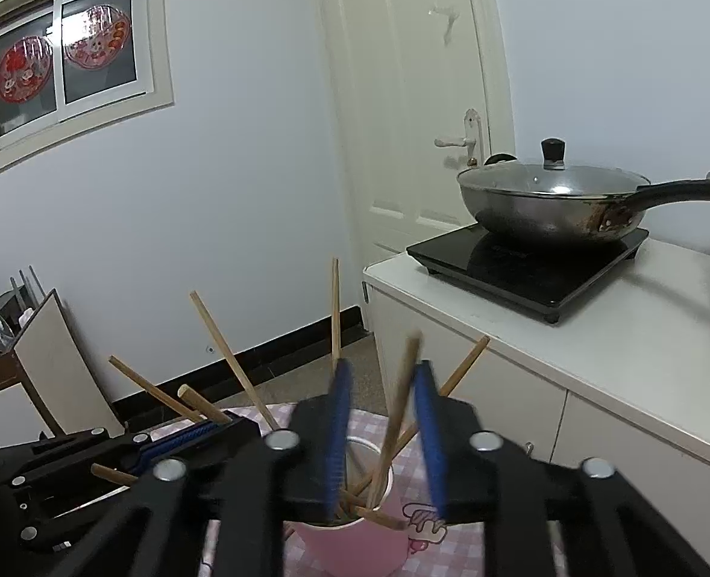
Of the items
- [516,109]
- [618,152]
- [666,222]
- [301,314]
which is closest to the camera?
[666,222]

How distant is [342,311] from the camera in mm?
1905

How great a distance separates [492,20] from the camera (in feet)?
2.256

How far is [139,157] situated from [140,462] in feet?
4.948

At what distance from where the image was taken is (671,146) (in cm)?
46.7

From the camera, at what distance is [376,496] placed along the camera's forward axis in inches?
7.88

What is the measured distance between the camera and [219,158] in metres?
1.416

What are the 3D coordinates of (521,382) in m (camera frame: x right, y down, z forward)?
(0.185, 0.108, 0.381)

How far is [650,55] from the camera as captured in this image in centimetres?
42.2

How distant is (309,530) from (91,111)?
162.3cm

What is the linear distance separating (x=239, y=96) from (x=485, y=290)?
54.27 inches

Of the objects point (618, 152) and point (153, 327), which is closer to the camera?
point (618, 152)

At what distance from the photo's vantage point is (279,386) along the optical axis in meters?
1.636

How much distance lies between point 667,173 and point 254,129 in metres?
1.465

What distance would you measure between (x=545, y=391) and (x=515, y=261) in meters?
0.202

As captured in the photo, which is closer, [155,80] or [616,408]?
[616,408]

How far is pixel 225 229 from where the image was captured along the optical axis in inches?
60.00

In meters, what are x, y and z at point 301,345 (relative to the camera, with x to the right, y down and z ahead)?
(-0.269, 0.285, 1.849)

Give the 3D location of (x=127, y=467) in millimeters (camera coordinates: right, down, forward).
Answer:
(-92, 71, 116)

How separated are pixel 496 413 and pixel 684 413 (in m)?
0.247

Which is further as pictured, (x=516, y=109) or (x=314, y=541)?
(x=516, y=109)

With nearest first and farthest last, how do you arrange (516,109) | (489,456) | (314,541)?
1. (489,456)
2. (314,541)
3. (516,109)

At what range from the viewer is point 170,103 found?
1248 millimetres
